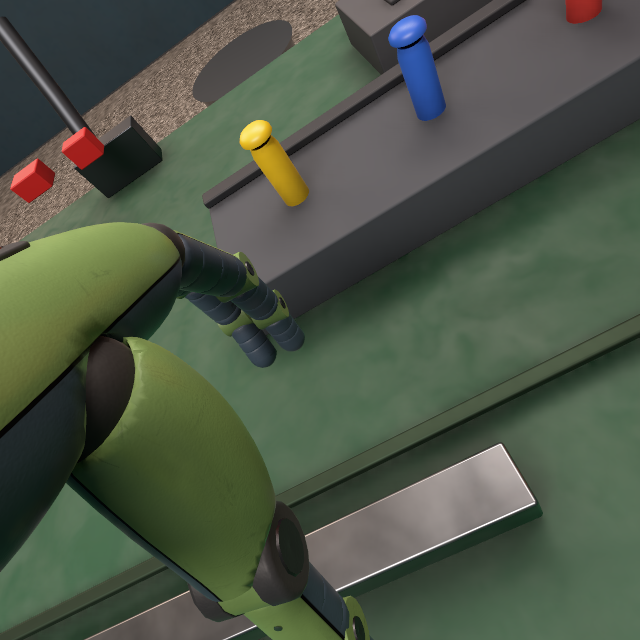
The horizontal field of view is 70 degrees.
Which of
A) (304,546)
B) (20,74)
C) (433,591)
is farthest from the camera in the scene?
(20,74)

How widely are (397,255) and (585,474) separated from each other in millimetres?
188

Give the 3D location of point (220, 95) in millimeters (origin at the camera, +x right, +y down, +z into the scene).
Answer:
(-382, -861, 1734)

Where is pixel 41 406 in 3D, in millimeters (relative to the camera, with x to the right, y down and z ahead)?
(-37, 12, 61)

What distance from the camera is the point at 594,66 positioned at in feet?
0.949

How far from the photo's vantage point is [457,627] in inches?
8.47

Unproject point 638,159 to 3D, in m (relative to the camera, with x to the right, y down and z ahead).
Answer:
(0.210, -0.106, 0.298)

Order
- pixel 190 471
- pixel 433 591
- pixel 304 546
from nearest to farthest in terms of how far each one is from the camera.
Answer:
pixel 190 471
pixel 304 546
pixel 433 591

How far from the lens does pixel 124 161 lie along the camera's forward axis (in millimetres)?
617

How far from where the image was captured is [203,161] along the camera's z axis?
576 mm

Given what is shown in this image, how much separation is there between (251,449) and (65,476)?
0.036 m

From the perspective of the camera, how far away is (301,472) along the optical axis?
0.962ft

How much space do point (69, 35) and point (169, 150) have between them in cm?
398.4

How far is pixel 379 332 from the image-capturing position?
321mm

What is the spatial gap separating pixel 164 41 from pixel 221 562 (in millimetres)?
4582

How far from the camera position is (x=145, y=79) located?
370.7 centimetres

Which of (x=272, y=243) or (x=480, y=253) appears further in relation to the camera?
(x=272, y=243)

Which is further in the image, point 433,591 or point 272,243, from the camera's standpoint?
point 272,243

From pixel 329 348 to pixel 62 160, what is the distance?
13.412 feet

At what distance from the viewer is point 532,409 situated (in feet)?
0.818

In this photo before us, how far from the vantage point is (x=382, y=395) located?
295 mm

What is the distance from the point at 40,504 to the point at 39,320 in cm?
2.6

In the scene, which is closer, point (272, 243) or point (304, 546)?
point (304, 546)
